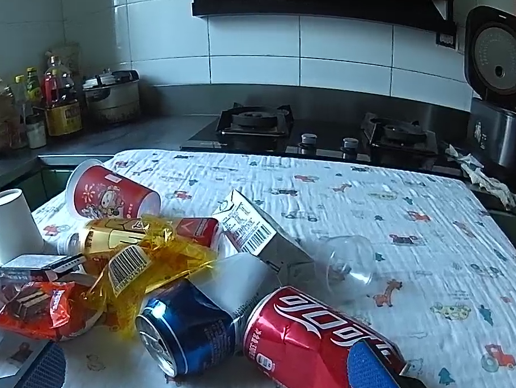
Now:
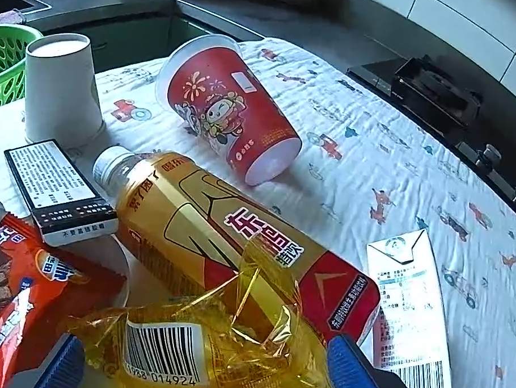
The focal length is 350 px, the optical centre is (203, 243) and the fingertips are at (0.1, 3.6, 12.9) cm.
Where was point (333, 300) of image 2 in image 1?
[192, 228]
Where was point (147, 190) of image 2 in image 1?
[92, 235]
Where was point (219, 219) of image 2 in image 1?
[130, 228]
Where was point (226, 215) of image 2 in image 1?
[132, 225]
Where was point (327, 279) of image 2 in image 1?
[187, 225]
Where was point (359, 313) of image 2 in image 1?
[209, 229]
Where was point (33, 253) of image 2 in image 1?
[49, 282]
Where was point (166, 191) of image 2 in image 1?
[101, 232]
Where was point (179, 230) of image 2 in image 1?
[114, 241]
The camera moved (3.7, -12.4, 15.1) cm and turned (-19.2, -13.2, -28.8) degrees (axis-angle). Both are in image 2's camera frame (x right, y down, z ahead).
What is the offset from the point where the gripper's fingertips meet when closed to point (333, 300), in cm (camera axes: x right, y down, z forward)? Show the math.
In image 1: (192, 228)
Lens distortion: small
With the camera's turn undone = (192, 228) rotated by (19.2, 13.2, 28.8) degrees = (314, 125)
Shift in y = 125 - 300 = -175 px
Pixels from centre = 125 - 243 = -118 px
Depth = (focal length * move down - pixels from centre * move ahead) / shift = (350 * (-12.4) - (-118) * 15.1) / (-175) = (-4340 - (-1781.8)) / (-175) = -2558.2 / (-175) = 14.6 cm
Right of the camera ≈ 5.8 cm
Down from the camera ≈ 2.5 cm
Offset = (right, down, depth) - fingertips = (5.8, 2.5, 14.6) - (0.1, 3.6, 12.9) = (5.7, -1.1, 1.7) cm
Between the fingers? no
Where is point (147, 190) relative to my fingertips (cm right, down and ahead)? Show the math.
In image 1: (92, 235)
Lens distortion: small
With the camera's turn undone = (92, 235) rotated by (19.2, 13.2, 28.8) degrees = (216, 83)
Shift in y = 83 - 190 = -107 px
Pixels from centre = 83 - 243 = -160 px
Depth = (focal length * move down - pixels from centre * move ahead) / shift = (350 * (-12.4) - (-160) * 15.1) / (-107) = (-4340 - (-2416)) / (-107) = -1924 / (-107) = 18.0 cm
Right of the camera = (x - centre x) * depth / focal length = (147 - 203) * 18.0 / 350 = -2.9 cm
Down from the camera = (y - centre y) * depth / focal length = (190 - 243) * 18.0 / 350 = -2.7 cm
Offset = (right, down, depth) - fingertips = (-2.9, -2.7, 18.0) - (0.1, 3.6, 12.9) = (-3.0, -6.3, 5.1) cm
Between the fingers? no
